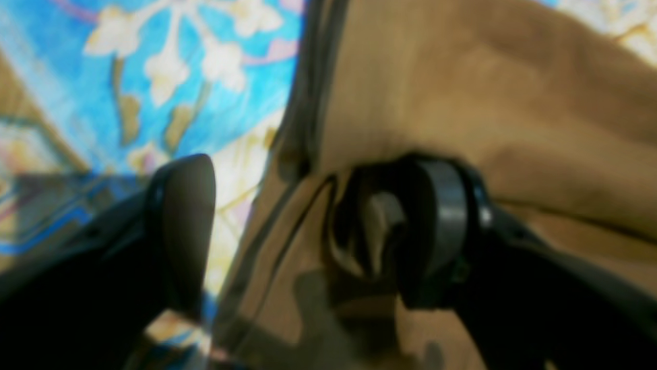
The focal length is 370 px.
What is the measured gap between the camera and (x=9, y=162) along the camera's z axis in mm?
100

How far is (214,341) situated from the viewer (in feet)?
0.391

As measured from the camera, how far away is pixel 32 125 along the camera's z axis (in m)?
0.101

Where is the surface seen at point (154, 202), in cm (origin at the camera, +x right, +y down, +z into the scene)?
(-3.5, 0.4, 7.2)

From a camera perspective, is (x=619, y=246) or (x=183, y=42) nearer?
(x=183, y=42)

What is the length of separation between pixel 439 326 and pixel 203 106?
106mm

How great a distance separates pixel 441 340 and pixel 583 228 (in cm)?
7.2

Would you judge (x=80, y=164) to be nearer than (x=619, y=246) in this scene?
Yes

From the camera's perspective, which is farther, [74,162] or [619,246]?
[619,246]

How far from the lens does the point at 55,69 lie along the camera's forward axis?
0.334 ft

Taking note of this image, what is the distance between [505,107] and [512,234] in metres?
0.068

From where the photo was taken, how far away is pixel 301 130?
0.394 ft

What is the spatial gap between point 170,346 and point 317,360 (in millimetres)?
49

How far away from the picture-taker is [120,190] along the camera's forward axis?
0.109m

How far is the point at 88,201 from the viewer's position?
10.7 centimetres

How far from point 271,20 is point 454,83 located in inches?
2.46

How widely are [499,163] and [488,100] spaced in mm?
22

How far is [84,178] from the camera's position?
0.348 ft

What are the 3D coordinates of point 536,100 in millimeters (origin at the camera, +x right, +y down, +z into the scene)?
(73, -30, 132)

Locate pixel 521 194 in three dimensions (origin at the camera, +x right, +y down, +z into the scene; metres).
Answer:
(0.068, 0.003, 0.131)

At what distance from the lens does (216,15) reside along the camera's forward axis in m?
0.114
